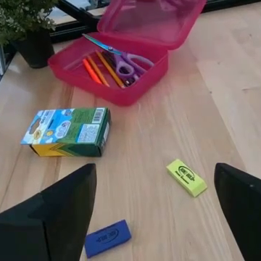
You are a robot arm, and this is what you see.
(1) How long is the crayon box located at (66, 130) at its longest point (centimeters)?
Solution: Maybe 12.2 cm.
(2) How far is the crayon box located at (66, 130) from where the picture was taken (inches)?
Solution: Close to 13.0 in.
